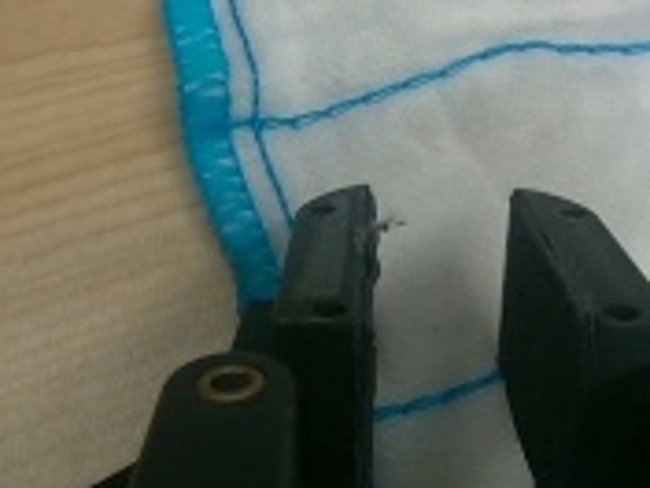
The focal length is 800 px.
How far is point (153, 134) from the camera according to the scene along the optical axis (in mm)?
125

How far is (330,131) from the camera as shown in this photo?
12.7 cm

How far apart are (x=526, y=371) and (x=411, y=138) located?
0.05 metres

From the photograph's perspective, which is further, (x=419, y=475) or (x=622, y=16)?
(x=622, y=16)

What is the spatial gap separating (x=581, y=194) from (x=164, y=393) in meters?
0.08

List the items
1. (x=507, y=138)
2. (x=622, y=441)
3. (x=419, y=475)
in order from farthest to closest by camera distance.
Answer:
(x=507, y=138) → (x=419, y=475) → (x=622, y=441)

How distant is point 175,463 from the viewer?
62 millimetres

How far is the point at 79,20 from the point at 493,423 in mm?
92

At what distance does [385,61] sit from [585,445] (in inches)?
3.11

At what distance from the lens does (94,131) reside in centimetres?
12.4

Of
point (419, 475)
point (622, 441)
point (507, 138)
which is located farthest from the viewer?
point (507, 138)

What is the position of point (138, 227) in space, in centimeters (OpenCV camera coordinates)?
(-2.7, -0.2, 11.8)

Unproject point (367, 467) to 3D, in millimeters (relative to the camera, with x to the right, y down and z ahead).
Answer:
(4, 23, 82)

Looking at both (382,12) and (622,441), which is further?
(382,12)

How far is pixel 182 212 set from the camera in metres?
0.12

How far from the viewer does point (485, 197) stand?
0.12m

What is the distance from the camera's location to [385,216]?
0.397 feet

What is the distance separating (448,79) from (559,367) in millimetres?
68

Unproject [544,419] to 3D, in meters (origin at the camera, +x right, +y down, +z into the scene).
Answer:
(0.022, 0.018, 0.081)

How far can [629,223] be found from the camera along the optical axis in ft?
0.40

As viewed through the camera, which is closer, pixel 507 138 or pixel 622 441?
pixel 622 441

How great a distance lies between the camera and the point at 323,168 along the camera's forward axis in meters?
0.12

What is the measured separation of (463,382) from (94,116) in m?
0.07
